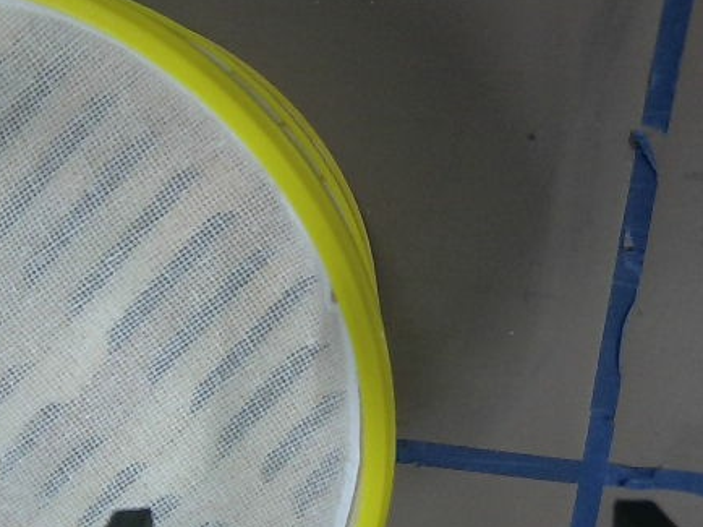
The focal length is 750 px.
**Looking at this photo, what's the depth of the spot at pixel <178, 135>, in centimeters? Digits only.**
17.8

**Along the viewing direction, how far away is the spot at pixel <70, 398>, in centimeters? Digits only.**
20.1

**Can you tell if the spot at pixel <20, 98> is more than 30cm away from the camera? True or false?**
false

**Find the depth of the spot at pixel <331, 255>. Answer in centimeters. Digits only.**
15.7

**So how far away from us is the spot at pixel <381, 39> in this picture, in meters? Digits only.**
0.267

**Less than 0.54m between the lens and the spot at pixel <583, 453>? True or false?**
true

